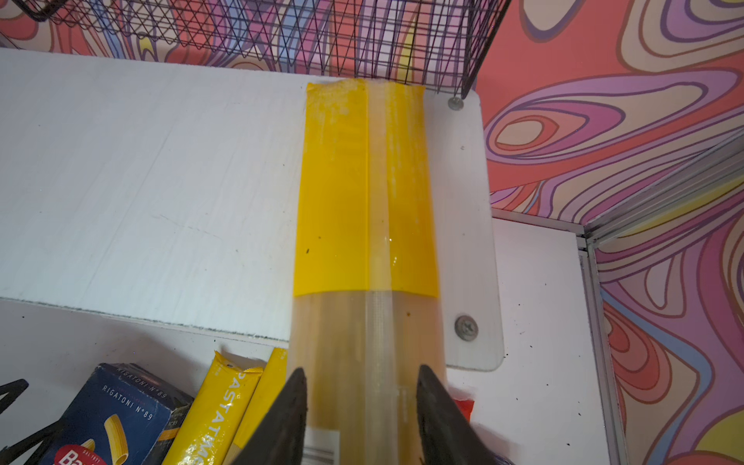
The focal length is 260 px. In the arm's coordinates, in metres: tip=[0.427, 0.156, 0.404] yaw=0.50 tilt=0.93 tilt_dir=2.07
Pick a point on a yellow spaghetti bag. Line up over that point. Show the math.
Yellow spaghetti bag: at (205, 436)
Where the gripper would land: (353, 379)
Gap right in the image ≈ -0.224 m
Gap up in the image ≈ -0.079 m
Image right, in the arm's axes = (cos(yaw), sin(yaw)) = (cos(0.50), sin(0.50)) = (0.878, 0.479)
Image up, in the arm's axes = (-sin(yaw), cos(yaw)) = (-0.479, 0.878)
Move = gap right × image right + gap up × image up = -0.224 × (0.878, 0.479) + (-0.079) × (-0.479, 0.878) = (-0.159, -0.177) m
New position = tip + move = (0.427, 0.156) + (-0.159, -0.177) = (0.268, -0.021) m
Distance to move = √((-0.159)² + (-0.177)²) = 0.238 m
Already lined up (within 0.02 m)? 0.238 ≥ 0.02, so no
